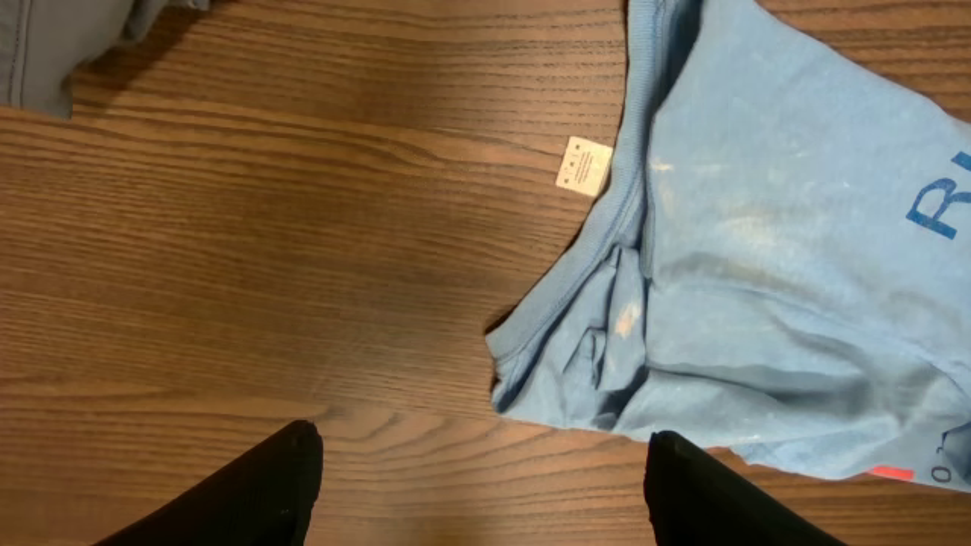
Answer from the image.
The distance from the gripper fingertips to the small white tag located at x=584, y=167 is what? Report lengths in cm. Roughly 18.7 cm
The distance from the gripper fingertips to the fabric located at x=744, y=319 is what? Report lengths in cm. Roughly 23.5 cm
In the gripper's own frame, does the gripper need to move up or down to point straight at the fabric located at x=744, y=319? Down
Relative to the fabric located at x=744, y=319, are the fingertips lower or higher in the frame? Lower
